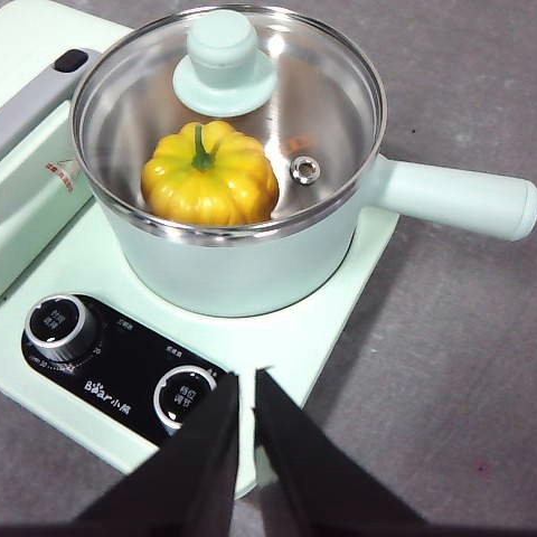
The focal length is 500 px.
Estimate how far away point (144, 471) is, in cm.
7.9
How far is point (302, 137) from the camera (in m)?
0.283
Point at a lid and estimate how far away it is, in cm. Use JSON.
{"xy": [321, 116], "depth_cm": 27.5}
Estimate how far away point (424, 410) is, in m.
0.316
